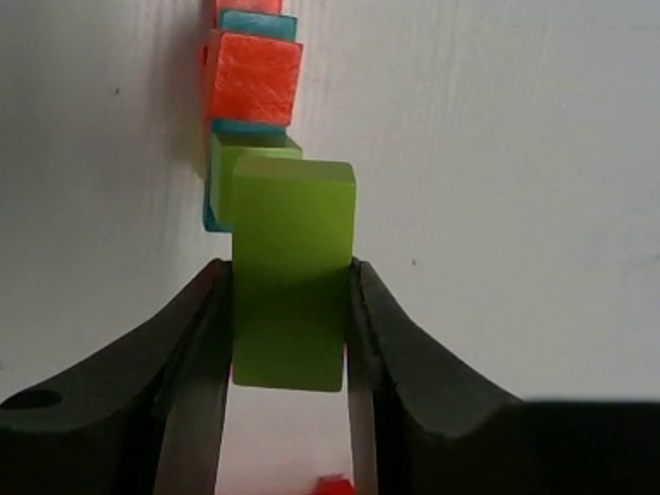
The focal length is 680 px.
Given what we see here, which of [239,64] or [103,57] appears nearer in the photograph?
[239,64]

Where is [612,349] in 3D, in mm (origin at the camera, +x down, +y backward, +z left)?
(58, -387, -160)

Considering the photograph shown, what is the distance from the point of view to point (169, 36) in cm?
26.4

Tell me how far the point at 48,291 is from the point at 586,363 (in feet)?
0.938

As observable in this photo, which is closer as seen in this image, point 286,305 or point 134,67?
point 286,305

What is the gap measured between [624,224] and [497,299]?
0.081m

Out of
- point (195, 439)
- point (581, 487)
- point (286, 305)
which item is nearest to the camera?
point (581, 487)

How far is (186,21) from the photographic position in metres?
0.263

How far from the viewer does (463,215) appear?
33.0 centimetres

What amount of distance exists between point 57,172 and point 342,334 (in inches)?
6.89

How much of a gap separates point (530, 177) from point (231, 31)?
18.3 centimetres

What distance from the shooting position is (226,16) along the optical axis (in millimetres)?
211

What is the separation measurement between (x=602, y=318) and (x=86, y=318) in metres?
0.270

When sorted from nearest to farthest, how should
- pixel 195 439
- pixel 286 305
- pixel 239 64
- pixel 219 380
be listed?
pixel 195 439 → pixel 219 380 → pixel 286 305 → pixel 239 64

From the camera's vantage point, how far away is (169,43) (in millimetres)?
265

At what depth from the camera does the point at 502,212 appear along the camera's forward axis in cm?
33.5

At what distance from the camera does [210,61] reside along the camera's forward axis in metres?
0.207

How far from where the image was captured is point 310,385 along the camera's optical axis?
0.152 meters

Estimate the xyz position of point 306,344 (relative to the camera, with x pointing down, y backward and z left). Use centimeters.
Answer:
(2.1, -14.7, 0.5)

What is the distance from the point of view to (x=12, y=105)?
25.7 centimetres

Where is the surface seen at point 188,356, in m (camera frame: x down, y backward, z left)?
(0.015, -0.092, 0.019)

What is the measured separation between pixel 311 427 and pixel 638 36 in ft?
0.828

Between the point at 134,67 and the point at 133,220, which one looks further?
the point at 133,220
